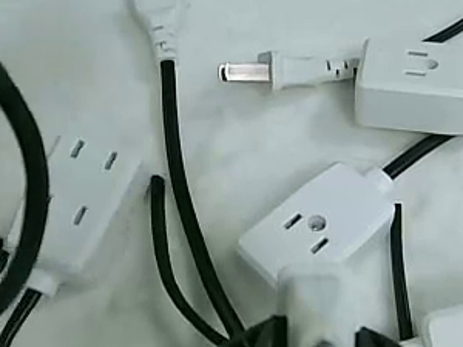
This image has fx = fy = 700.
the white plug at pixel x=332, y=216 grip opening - 0.028 meters
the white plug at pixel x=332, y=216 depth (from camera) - 0.223 meters
